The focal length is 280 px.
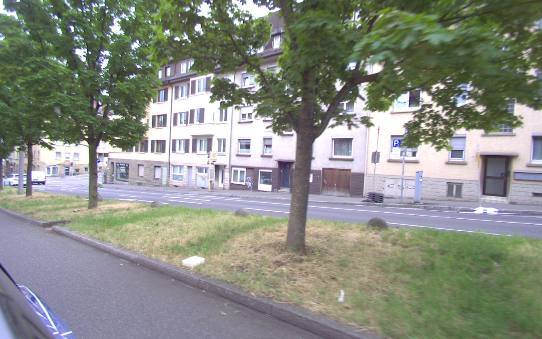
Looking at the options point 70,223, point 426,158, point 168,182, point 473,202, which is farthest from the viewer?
point 168,182

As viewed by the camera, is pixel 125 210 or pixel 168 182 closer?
pixel 125 210

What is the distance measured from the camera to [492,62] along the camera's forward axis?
245 cm

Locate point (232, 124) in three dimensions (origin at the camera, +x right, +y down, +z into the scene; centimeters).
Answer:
(-319, -399, 2636)

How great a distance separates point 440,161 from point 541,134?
428cm

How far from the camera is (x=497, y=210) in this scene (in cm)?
1203

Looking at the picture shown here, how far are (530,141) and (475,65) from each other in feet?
50.5

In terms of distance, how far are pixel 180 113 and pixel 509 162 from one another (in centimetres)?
2845

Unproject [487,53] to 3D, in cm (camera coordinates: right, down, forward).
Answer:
(173, -88, 221)

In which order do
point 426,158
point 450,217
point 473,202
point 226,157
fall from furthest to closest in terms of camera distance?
point 226,157 > point 426,158 > point 473,202 > point 450,217

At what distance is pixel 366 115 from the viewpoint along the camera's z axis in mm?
4292

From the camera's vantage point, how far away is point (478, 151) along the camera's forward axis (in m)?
12.7

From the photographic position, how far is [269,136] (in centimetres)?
2364

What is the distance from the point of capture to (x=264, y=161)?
2389 cm

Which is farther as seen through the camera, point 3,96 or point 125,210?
point 3,96

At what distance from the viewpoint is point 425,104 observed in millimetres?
5184

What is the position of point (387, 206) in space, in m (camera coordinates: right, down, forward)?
(6.34, 1.95, 14.82)

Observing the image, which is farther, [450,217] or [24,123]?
[24,123]

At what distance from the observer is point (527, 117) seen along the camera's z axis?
4.58m

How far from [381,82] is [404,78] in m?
0.30

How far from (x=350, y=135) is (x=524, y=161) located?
9010mm

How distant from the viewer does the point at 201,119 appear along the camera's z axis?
28474 millimetres

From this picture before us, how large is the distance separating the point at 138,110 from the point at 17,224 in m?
5.28
